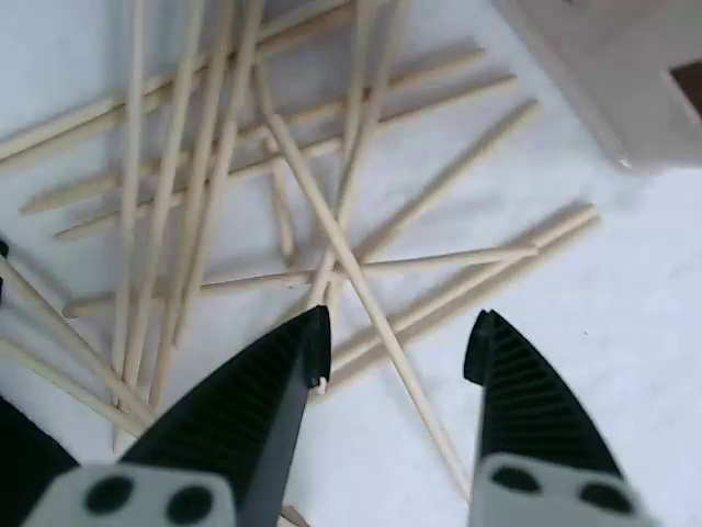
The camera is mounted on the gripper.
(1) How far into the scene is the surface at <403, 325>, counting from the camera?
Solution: 21.5 centimeters
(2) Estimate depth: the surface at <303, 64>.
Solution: 19.5 centimeters
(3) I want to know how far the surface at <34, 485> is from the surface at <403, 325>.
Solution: 17.4 centimeters
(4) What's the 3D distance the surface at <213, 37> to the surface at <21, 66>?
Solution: 7.6 centimeters
